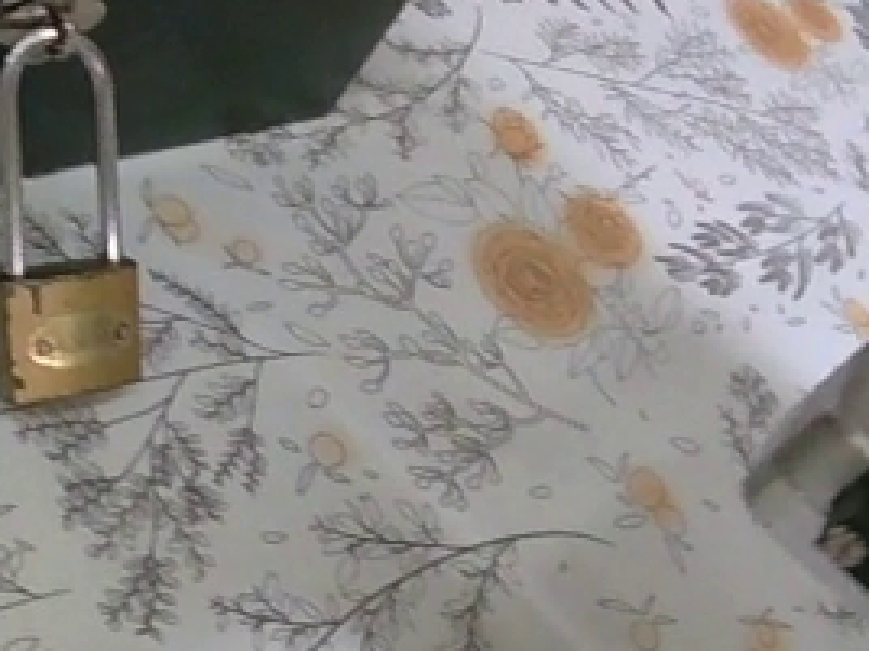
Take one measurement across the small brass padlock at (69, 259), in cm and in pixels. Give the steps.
True size ≈ 7.3 cm
Edge pixels: (69, 24), (69, 396)
Size in pixels = 396 - 24 = 372 px
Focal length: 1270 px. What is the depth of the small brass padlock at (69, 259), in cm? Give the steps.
Distance from the camera = focal length × true size / size in pixels = 1270 × 7.3 / 372 = 24.9 cm
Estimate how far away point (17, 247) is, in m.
0.251
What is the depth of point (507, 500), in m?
0.305
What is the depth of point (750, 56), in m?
0.479
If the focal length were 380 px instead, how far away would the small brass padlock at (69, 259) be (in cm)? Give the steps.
Distance from the camera = focal length × true size / size in pixels = 380 × 7.3 / 372 = 7.5 cm
